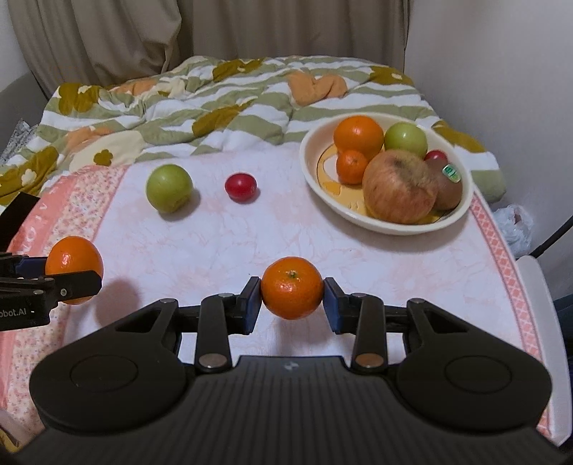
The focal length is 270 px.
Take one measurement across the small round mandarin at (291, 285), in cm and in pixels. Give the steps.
Real size ≈ 3.3 cm
Edge pixels: (284, 257), (300, 318)
Size in pixels = √((300 - 284)² + (318 - 257)²) = 63 px
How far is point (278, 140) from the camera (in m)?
0.669
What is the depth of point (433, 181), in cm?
21.6
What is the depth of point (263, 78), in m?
0.918
